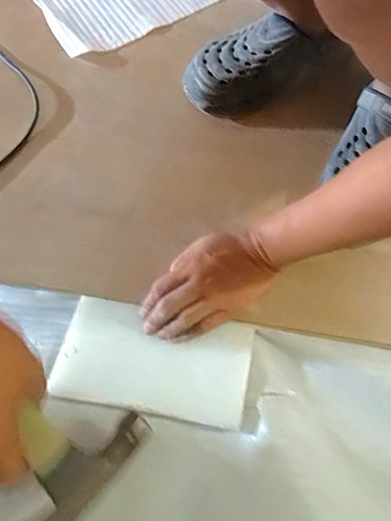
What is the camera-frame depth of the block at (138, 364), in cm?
38.3
